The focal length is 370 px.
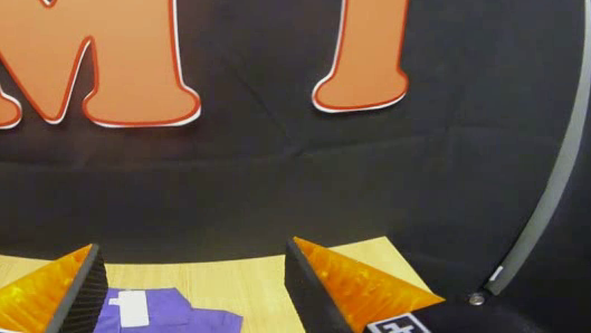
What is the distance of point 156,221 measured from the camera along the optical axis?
0.563m

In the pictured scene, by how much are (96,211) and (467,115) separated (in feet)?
2.208

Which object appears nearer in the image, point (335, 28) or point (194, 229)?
point (335, 28)

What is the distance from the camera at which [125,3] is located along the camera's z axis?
316 millimetres

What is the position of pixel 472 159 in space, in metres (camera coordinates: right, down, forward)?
(0.371, 0.002, 0.678)

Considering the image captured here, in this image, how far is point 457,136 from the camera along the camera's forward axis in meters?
0.632

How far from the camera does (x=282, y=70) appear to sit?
1.439 ft

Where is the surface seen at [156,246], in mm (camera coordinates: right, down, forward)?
(-241, 175, 609)

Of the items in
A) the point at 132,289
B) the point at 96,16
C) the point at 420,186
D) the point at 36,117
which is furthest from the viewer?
the point at 420,186

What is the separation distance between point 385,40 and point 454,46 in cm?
14.4

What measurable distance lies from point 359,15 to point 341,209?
392mm

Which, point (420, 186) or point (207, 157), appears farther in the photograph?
point (420, 186)

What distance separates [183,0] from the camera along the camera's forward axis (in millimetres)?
339

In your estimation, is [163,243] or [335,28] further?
[163,243]

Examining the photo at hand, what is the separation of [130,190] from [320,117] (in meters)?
0.308

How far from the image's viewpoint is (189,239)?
2.020 feet

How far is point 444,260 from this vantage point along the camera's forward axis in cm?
83.0

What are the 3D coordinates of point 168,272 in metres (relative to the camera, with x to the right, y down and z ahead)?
(-0.234, 0.247, 0.654)

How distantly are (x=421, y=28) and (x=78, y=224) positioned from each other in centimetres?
65.4

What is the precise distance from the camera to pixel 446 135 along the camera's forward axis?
0.622 meters

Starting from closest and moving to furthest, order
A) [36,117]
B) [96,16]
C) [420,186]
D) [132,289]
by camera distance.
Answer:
[96,16] → [36,117] → [132,289] → [420,186]

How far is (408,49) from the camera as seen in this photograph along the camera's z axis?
482 mm

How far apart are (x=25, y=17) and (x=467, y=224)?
3.094 ft
